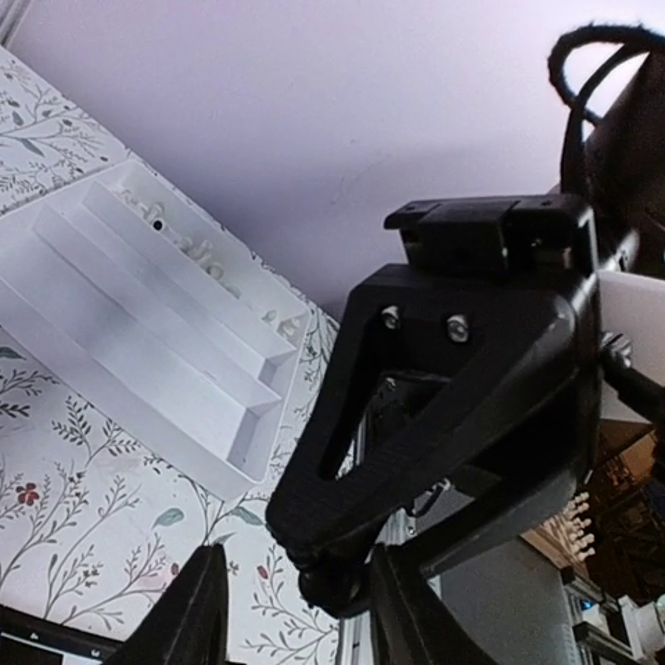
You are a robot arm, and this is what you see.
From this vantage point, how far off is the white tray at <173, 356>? 37.5 cm
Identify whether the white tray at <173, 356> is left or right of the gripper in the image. left
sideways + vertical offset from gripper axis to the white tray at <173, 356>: 10.2 cm left and 9.7 cm down
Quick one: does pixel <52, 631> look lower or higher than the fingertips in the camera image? lower
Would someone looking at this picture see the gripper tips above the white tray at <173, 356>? no
